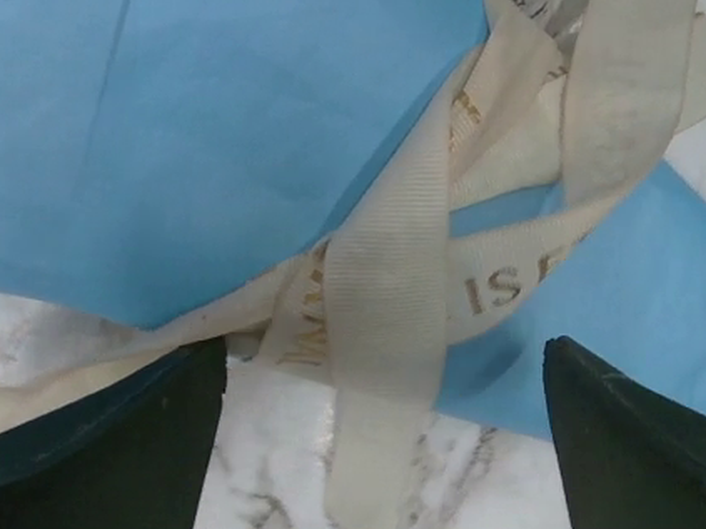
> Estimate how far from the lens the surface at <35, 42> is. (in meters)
Maybe 0.112 m.
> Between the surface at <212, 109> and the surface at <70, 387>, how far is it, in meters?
Around 0.077 m.
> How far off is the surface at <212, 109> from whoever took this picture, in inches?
Around 4.6 in.
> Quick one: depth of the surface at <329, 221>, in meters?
Roughly 0.131 m.
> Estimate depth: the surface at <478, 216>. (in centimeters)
13.8 cm from the camera.
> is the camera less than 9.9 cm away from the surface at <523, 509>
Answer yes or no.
No.
